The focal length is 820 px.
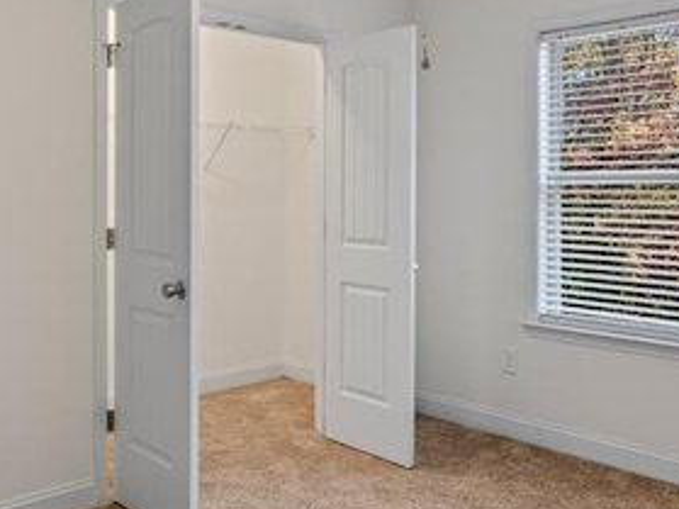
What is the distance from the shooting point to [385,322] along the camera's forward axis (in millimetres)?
3906

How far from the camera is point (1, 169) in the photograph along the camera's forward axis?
10.1ft

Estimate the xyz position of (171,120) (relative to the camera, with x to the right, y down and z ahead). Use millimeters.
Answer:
(-613, -495, 2988)

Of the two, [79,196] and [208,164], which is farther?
[208,164]

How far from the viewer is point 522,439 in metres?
4.18

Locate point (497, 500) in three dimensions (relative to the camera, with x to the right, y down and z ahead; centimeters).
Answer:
(65, 100, 345)

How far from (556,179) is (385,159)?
2.87 ft

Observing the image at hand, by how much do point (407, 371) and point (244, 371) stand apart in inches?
72.6

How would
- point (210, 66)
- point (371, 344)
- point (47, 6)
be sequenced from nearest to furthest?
point (47, 6) → point (371, 344) → point (210, 66)

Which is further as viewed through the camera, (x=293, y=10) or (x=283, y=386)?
(x=283, y=386)

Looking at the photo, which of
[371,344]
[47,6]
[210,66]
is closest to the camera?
[47,6]

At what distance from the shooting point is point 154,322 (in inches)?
125

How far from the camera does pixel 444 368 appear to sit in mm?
4605

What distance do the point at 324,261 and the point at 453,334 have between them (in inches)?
34.0

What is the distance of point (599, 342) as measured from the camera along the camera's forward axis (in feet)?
12.6

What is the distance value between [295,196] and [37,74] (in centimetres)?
256

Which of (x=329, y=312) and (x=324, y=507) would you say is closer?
(x=324, y=507)

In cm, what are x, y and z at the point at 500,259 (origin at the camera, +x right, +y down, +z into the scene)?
(84, 2, 427)

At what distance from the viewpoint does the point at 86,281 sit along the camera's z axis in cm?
332

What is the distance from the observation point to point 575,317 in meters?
3.96

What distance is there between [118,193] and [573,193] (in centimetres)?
214

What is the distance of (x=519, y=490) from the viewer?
3544mm

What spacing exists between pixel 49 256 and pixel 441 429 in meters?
2.24
